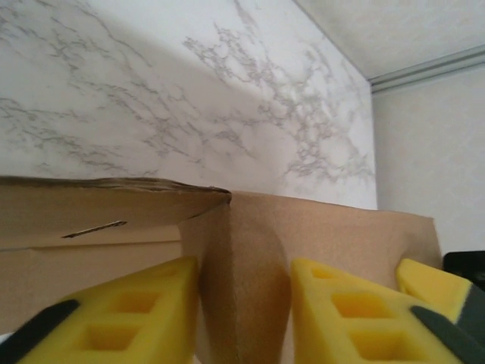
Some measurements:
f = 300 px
Looking at this frame, how far are the fingertips from the cardboard near [245, 238]? Round it. Use a full sentence.
Measured at the fingertips, my distance to the cardboard near [245, 238] is 0.02 metres.
